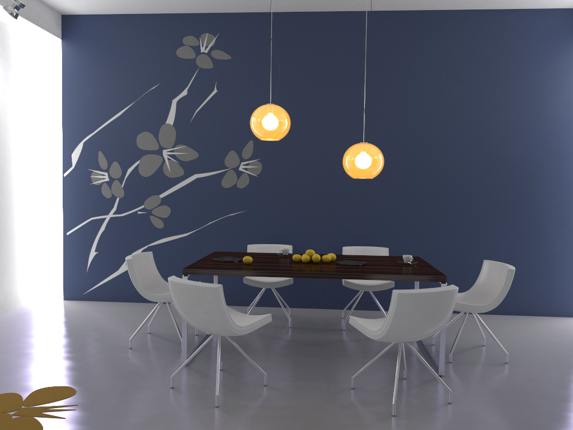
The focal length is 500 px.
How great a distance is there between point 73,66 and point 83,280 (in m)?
2.63

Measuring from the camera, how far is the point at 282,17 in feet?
19.1

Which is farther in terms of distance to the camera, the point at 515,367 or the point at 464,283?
the point at 464,283

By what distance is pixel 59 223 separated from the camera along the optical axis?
6468 mm

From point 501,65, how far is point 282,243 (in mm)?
3242

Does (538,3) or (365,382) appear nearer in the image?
(365,382)

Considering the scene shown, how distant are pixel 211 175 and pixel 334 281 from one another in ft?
6.37

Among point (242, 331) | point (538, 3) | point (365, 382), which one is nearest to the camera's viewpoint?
point (242, 331)

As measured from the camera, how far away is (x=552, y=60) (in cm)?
561

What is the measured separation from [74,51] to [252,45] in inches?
86.2

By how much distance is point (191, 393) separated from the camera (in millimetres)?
3436

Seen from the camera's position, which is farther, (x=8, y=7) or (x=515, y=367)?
(x=8, y=7)

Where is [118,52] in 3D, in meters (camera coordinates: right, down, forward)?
(-2.03, -1.96, 5.99)

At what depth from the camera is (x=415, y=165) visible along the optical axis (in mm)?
5780

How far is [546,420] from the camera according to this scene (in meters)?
3.11

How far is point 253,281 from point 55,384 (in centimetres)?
207

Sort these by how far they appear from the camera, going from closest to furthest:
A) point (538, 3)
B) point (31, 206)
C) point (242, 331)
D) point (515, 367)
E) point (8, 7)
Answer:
point (242, 331), point (515, 367), point (8, 7), point (538, 3), point (31, 206)

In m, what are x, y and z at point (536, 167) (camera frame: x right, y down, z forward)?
(2.86, -0.55, 5.67)

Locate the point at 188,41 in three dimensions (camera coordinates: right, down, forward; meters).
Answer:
(-1.17, -2.07, 5.92)

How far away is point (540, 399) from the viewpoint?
3.42 meters

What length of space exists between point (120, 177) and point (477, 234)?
4.32 m

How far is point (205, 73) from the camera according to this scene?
19.4ft

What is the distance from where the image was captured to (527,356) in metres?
4.31
